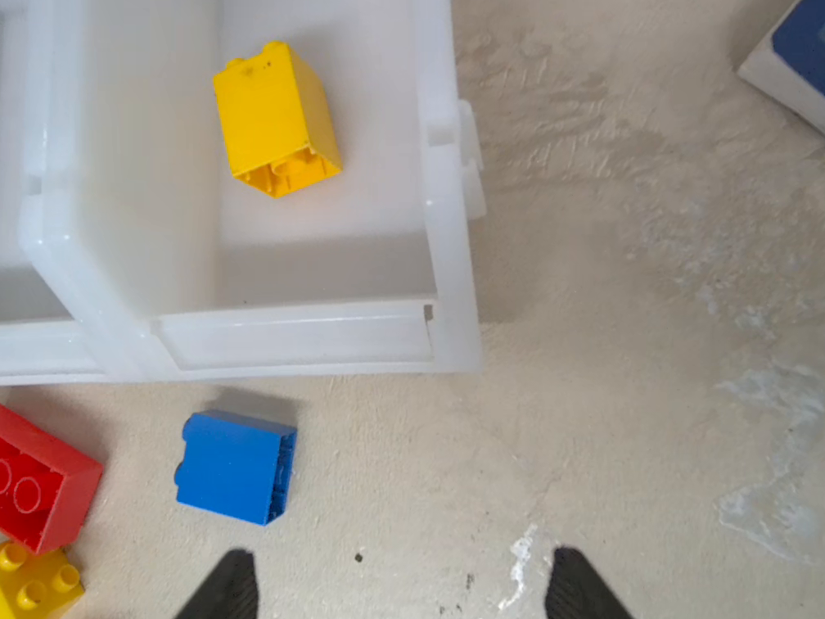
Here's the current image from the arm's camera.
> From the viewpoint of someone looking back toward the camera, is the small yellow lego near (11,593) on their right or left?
right
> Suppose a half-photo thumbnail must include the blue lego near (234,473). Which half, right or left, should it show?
left
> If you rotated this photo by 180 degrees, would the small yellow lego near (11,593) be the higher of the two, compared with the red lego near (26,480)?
yes
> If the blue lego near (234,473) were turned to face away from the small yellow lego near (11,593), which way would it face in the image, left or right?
right
